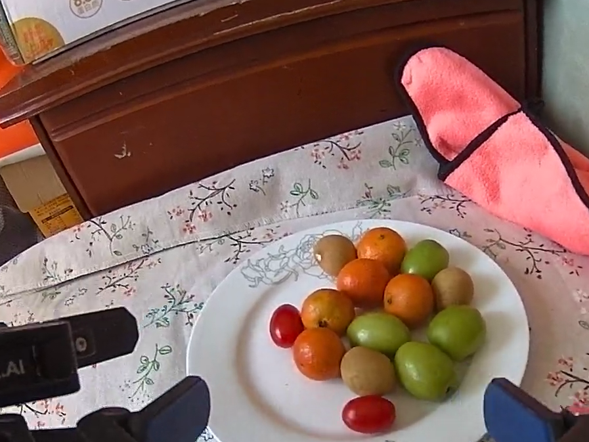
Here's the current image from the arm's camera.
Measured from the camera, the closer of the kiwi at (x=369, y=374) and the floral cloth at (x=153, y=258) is the kiwi.
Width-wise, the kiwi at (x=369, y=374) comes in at 2.8 cm.
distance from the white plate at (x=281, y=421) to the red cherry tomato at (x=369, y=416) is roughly 5.1 cm
